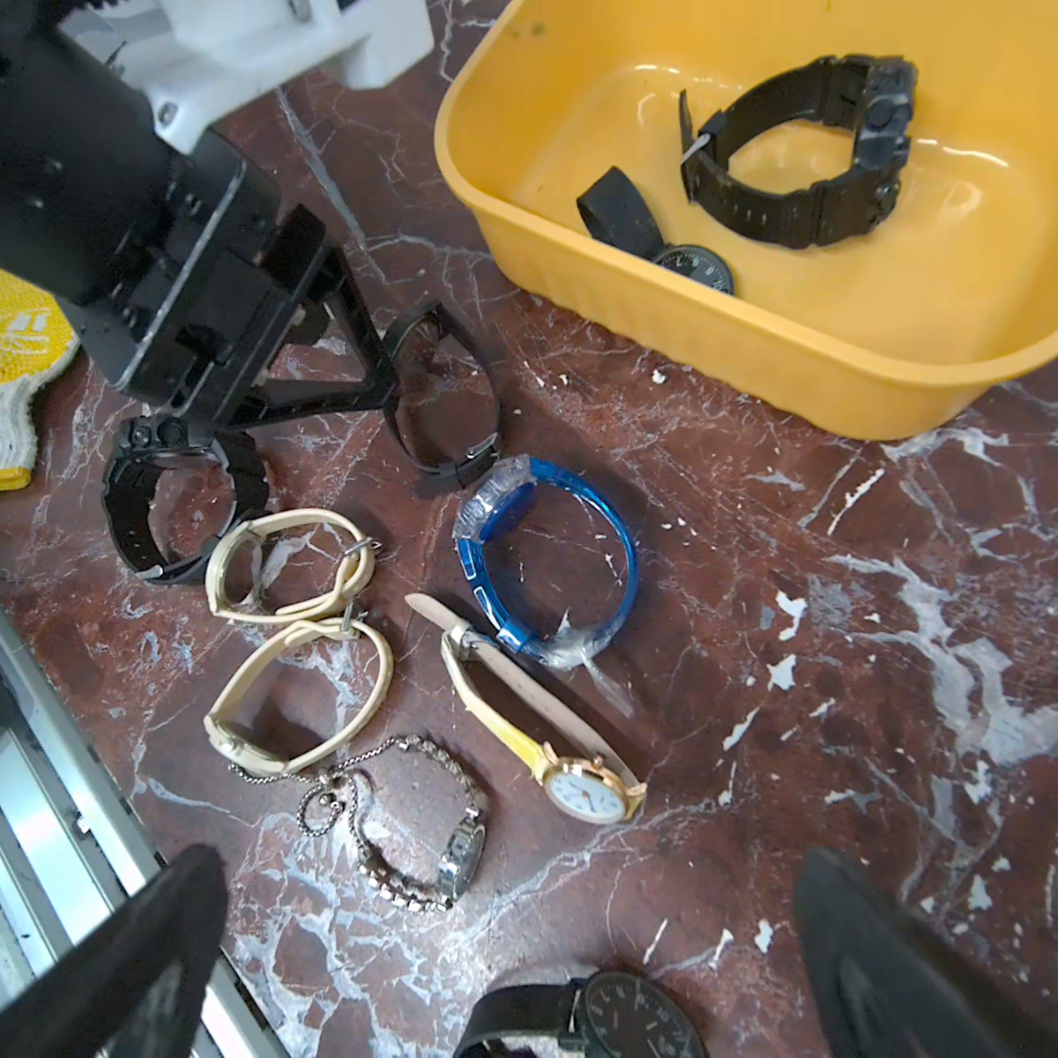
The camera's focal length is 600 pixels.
Q: Would the chunky black watch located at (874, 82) be on the left or right hand side of a person facing the camera head-on?
A: left
Q: If the goal is to get the chunky black watch nearer the photo's vertical midline, should I tap its left or right side?
A: right
